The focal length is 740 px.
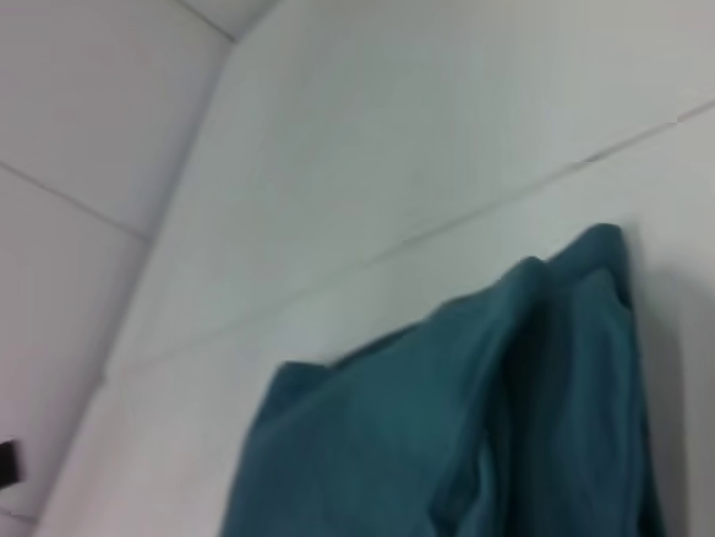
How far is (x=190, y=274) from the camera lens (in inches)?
32.46

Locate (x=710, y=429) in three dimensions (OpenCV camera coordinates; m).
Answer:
(0.134, 0.061, 0.281)

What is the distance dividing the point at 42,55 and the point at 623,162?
2.680 feet

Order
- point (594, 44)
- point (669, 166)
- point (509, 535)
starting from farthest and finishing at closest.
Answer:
point (594, 44)
point (669, 166)
point (509, 535)

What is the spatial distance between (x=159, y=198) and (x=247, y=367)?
50.0cm

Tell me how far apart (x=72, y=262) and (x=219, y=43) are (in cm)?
40.6

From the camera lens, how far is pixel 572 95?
0.45 metres

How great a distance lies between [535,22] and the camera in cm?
52.3

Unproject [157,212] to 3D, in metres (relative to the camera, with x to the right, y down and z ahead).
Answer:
(-0.276, -0.077, 1.033)

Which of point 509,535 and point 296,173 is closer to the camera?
point 509,535

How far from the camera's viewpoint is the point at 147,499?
63.6 centimetres

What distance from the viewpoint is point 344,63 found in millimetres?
776

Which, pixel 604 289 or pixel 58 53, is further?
pixel 58 53

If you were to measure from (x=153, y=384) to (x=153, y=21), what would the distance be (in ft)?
1.84

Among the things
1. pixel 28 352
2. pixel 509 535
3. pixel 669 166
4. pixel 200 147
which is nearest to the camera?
pixel 509 535

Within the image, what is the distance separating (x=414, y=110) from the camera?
1.976 ft

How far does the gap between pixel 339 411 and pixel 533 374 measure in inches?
4.88

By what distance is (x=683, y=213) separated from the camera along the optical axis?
33.9 centimetres

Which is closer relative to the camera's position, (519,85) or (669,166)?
(669,166)

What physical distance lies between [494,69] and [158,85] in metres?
0.66

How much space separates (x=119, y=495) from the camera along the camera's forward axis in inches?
26.86

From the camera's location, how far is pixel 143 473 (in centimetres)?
66.4

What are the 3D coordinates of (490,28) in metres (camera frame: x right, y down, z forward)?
(0.102, -0.184, 0.571)
